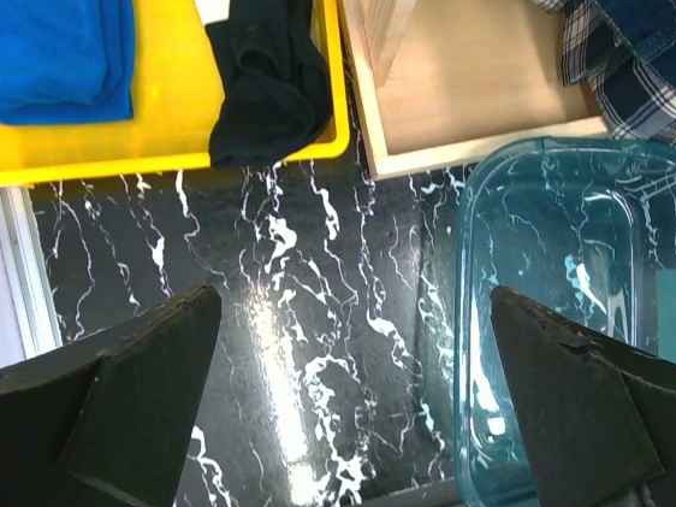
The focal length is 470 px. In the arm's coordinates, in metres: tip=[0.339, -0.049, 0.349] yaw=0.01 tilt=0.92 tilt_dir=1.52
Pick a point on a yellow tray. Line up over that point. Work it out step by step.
Yellow tray: pixel (176, 86)
Going straight down, the gripper lands at: (337, 268)
Offset right in the image ≈ -0.166 m
Offset up in the image ≈ 0.182 m
Image right, in the arm's axes = (cos(yaw), sin(yaw)) = (cos(0.01), sin(0.01)) = (1.000, 0.010)
Image up, in the arm's axes = (-sin(yaw), cos(yaw)) = (-0.010, 1.000)
Move = offset right · image right + offset up · image up = -0.166 · (1.000, 0.010) + 0.182 · (-0.010, 1.000) = (-0.168, 0.180) m
Goal = tip + move = (0.339, -0.049) + (-0.168, 0.180) = (0.171, 0.131) m
Distance to move = √((-0.168)² + 0.180²) = 0.246 m
Lined up to begin with (within 0.02 m)? 0.246 ≥ 0.02, so no
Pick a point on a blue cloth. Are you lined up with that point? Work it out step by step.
Blue cloth: pixel (55, 49)
Going straight down, the gripper lands at: (337, 268)
Offset right in the image ≈ -0.264 m
Offset up in the image ≈ 0.199 m
Image right, in the arm's axes = (cos(yaw), sin(yaw)) = (cos(0.01), sin(0.01)) = (1.000, 0.010)
Image up, in the arm's axes = (-sin(yaw), cos(yaw)) = (-0.010, 1.000)
Move = offset right · image right + offset up · image up = -0.264 · (1.000, 0.010) + 0.199 · (-0.010, 1.000) = (-0.266, 0.196) m
Goal = tip + move = (0.339, -0.049) + (-0.266, 0.196) = (0.073, 0.147) m
Distance to move = √((-0.266)² + 0.196²) = 0.330 m
Lined up (within 0.02 m)? 0.330 ≥ 0.02, so no
